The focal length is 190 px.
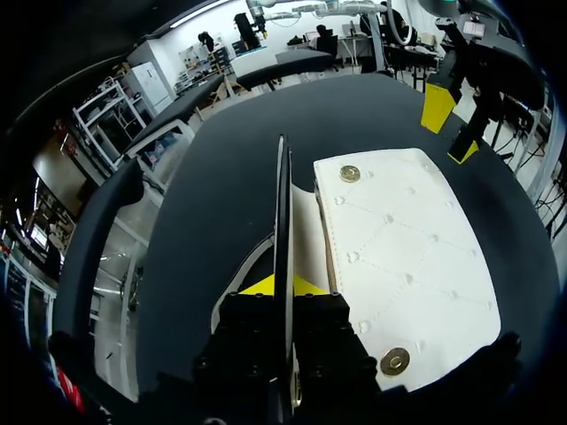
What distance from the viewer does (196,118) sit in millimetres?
3201

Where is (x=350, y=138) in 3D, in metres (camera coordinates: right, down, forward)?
(0.114, -0.123, 0.289)

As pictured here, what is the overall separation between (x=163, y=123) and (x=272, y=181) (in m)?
1.28

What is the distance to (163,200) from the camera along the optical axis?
35.0cm

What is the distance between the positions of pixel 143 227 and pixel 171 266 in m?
2.05

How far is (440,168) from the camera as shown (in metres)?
0.20

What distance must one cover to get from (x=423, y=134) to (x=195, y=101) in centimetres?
153.7

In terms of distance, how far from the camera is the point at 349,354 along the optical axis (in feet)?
0.16

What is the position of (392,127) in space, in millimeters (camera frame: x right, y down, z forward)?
(205, -156, 282)

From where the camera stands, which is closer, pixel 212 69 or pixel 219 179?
pixel 219 179

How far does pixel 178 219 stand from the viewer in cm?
29.3

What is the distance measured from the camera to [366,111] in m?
0.34

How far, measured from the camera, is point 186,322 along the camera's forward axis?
17.7 cm

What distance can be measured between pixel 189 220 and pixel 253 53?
141.9cm

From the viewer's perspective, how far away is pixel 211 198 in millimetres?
296

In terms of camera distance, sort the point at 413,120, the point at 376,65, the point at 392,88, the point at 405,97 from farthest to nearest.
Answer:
1. the point at 376,65
2. the point at 392,88
3. the point at 405,97
4. the point at 413,120

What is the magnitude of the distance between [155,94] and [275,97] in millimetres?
4596

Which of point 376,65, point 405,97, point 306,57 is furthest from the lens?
point 376,65

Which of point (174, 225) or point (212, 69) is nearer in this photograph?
point (174, 225)

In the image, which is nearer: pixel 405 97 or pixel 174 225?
pixel 174 225

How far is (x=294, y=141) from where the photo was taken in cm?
32.7

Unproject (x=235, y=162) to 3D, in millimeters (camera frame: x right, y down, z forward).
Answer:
(-91, -92, 341)

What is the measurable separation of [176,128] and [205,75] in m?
3.97
